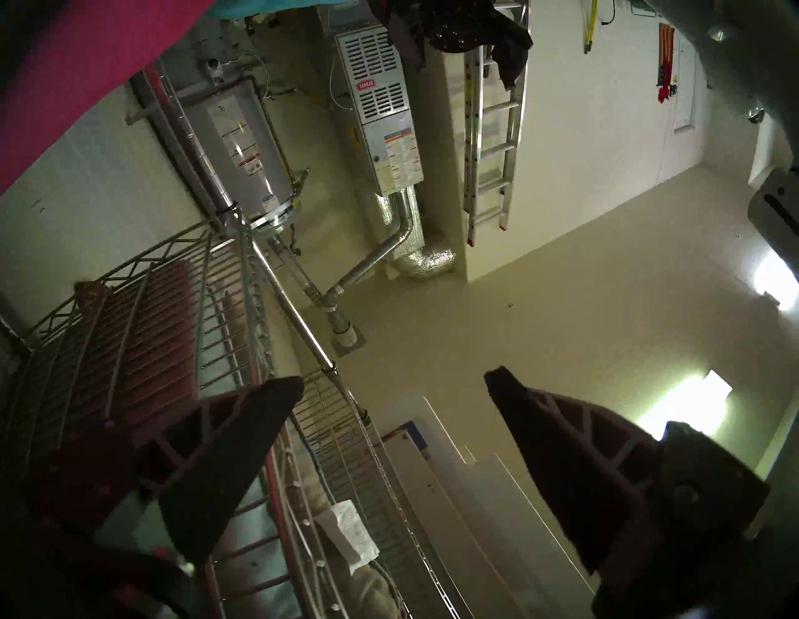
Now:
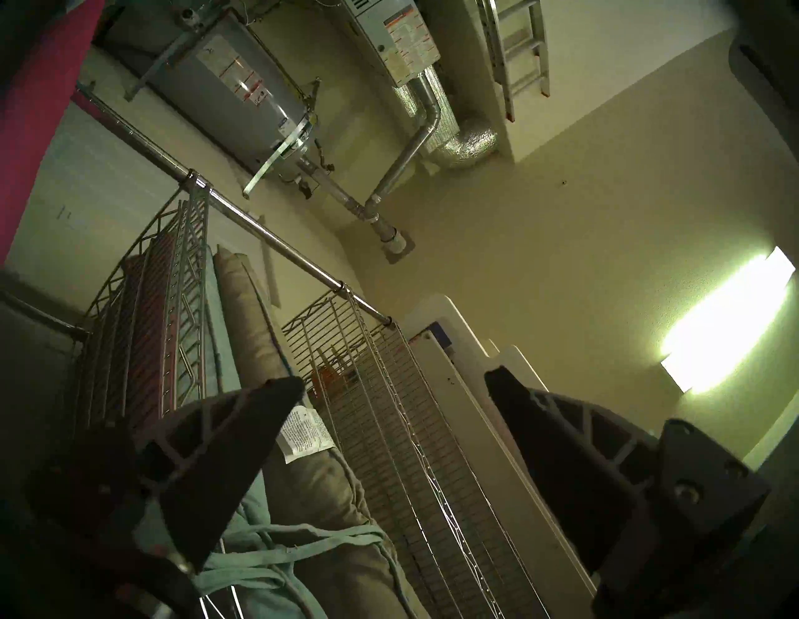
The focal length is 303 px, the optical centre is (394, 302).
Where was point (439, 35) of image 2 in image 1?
[425, 161]
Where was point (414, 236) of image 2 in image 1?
[365, 333]
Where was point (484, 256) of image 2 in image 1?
[433, 362]
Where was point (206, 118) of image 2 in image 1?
[194, 170]
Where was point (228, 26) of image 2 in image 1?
[244, 92]
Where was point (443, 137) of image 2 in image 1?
[409, 248]
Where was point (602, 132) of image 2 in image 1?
[546, 266]
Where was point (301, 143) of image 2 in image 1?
[279, 222]
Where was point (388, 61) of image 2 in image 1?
[379, 172]
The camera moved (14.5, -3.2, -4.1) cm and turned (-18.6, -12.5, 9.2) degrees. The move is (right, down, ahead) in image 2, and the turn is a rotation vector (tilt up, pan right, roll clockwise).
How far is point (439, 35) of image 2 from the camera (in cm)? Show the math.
In image 1: (425, 161)
Lens distortion: too large to triangulate
Estimated depth ≈ 201.0 cm
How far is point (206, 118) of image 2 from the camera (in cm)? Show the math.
In image 1: (194, 170)
Lens distortion: too large to triangulate
Estimated depth ≈ 170.9 cm
